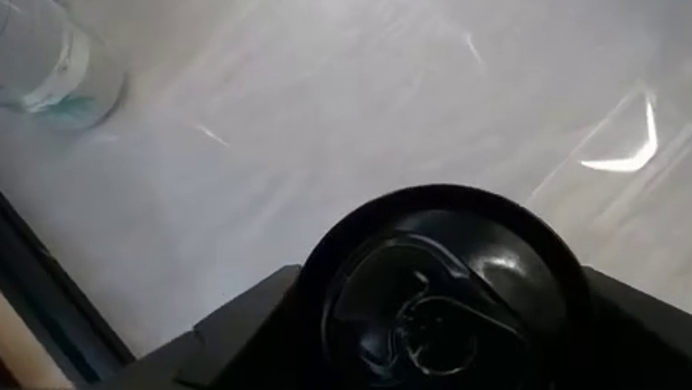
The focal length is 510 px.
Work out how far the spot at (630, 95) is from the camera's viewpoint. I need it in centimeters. Roughly 22 cm
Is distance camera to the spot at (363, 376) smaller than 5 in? Yep
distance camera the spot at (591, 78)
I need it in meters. Roughly 0.23 m
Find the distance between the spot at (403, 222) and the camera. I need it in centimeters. Roughly 8 cm
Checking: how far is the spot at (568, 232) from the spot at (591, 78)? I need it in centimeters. Roughly 8 cm
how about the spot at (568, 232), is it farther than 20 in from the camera Nope
